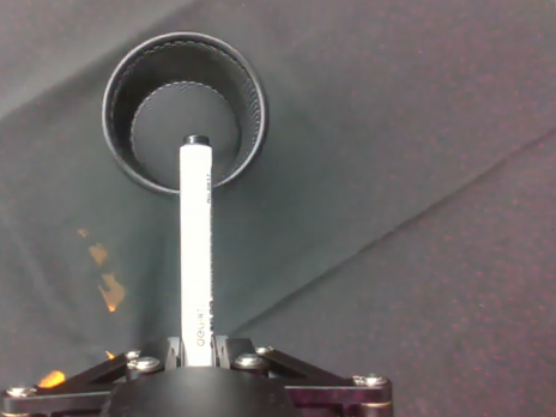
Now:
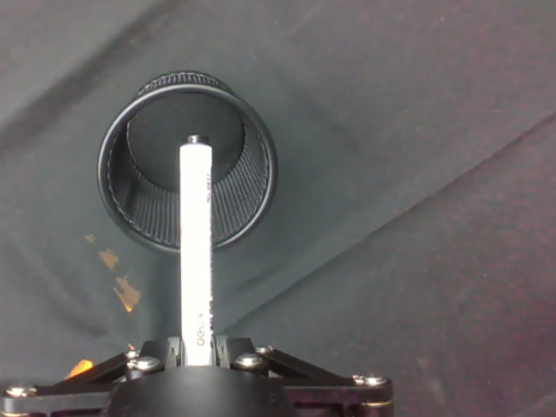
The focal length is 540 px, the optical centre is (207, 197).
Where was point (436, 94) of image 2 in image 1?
[424, 112]
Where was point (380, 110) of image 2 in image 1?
[371, 124]
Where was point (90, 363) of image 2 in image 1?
[62, 374]
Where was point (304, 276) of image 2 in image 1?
[299, 290]
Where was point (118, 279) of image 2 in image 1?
[104, 276]
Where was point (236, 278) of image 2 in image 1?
[228, 287]
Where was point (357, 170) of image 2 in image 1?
[351, 181]
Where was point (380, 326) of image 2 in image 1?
[381, 357]
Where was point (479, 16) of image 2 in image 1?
[459, 45]
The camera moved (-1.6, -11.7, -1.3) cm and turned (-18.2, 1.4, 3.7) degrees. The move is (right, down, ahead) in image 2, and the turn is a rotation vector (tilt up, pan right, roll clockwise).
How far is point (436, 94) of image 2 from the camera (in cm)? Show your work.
Match in image 1: (424, 112)
Lens distortion: small
Without the rotation = (424, 112) rotated by (18.2, -1.4, -3.7) degrees = (420, -94)
Shift in y = -94 - 94 = -188 px
Pixels from centre = -94 - 197 = -291 px
Depth = (focal length * move down - pixels from centre * move ahead) / shift = (540 * (-11.7) - (-291) * (-1.3)) / (-188) = (-6318 - 378.3) / (-188) = -6696.3 / (-188) = 35.6 cm
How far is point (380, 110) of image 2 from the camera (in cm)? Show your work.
Match in image 1: (371, 124)
Lens distortion: small
Without the rotation = (371, 124) rotated by (18.2, -1.4, -3.7) degrees = (361, -75)
Shift in y = -75 - 110 = -185 px
Pixels from centre = -75 - 197 = -272 px
Depth = (focal length * move down - pixels from centre * move ahead) / shift = (540 * (-11.7) - (-272) * (-1.3)) / (-185) = (-6318 - 353.6) / (-185) = -6671.6 / (-185) = 36.1 cm
